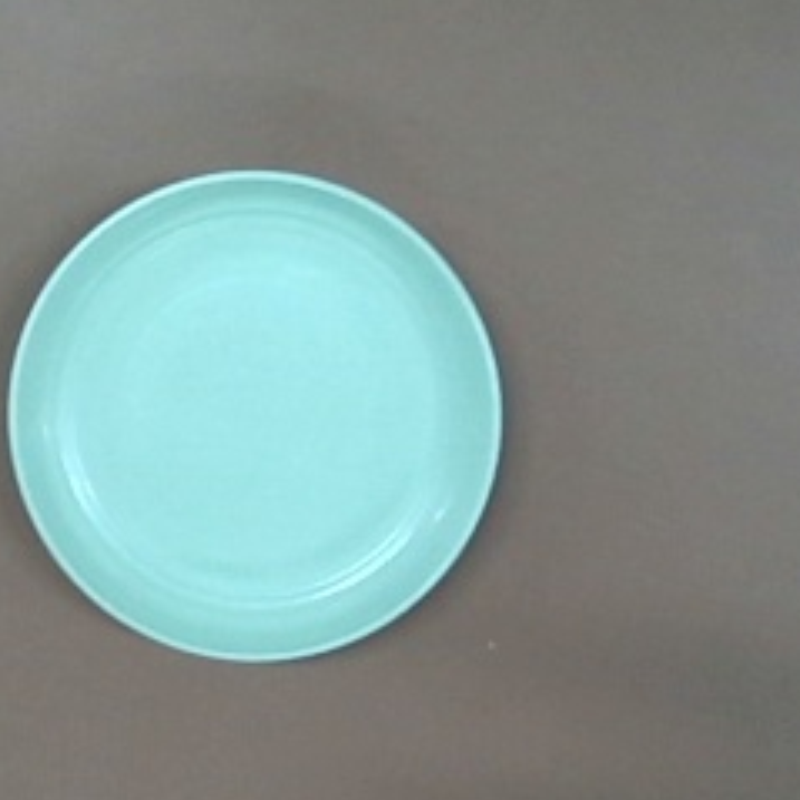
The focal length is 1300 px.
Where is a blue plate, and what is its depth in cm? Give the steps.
Position in the image: (256, 376)
Endpoints: (11, 415), (500, 415)
Apparent size = 500 - 11 = 489 px
Real size ≈ 19.8 cm
Depth = focal length × real size / apparent size = 1300 × 19.8 / 489 = 52.6 cm
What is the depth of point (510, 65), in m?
0.512
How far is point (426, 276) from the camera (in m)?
0.511
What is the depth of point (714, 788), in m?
0.578
